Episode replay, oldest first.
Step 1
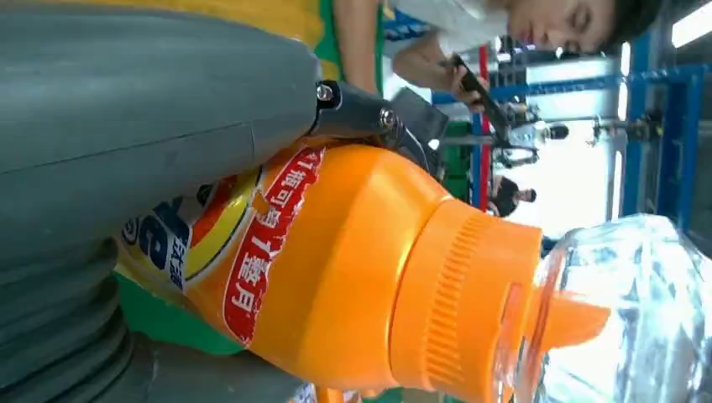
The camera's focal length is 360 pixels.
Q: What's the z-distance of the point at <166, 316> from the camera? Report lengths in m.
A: 0.345
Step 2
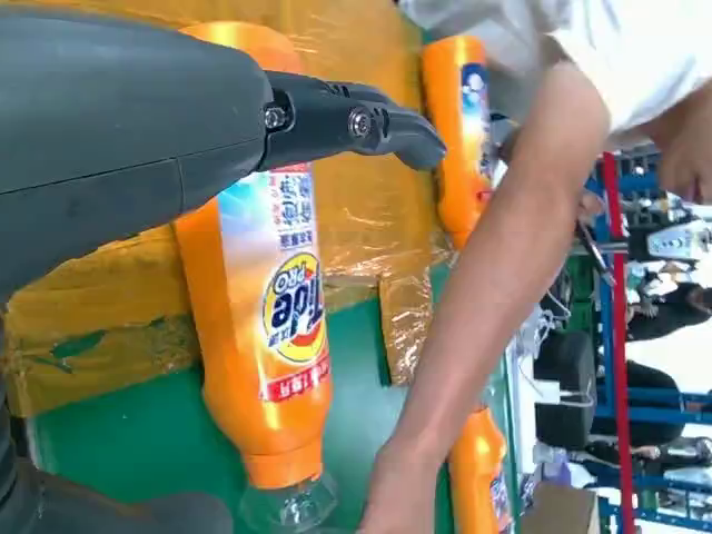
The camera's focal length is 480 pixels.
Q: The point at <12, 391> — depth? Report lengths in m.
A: 0.205
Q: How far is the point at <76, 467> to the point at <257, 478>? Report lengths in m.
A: 0.104
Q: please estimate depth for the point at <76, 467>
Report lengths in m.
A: 0.227
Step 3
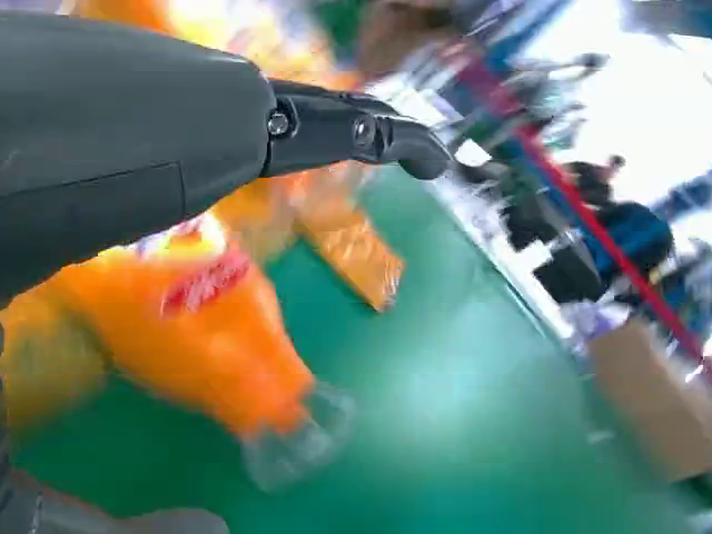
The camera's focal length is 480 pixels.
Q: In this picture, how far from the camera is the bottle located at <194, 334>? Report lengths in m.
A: 0.211
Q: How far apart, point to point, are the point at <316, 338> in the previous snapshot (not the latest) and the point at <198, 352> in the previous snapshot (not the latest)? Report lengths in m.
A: 0.078
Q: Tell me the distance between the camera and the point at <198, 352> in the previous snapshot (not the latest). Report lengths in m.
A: 0.300
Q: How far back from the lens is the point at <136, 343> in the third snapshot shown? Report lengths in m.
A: 0.207
